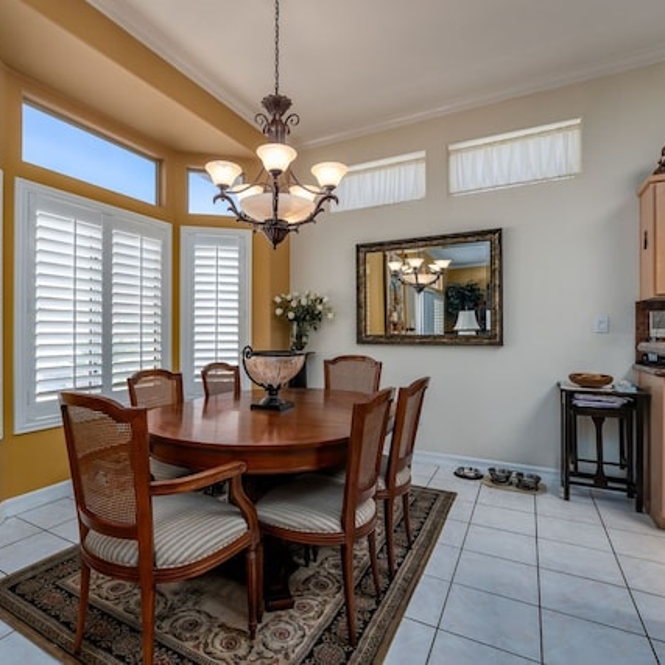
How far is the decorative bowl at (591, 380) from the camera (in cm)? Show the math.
Edges: (568, 378), (613, 381)
Physical span ~ 32.8 cm
Apparent span = sqrt((613 - 568)**2 + (381 - 378)**2) = 45 px
Focal length ~ 420 px
Distance from the camera = focal length * physical span / apparent span = 420 * 32.8 / 45 = 306.1 cm
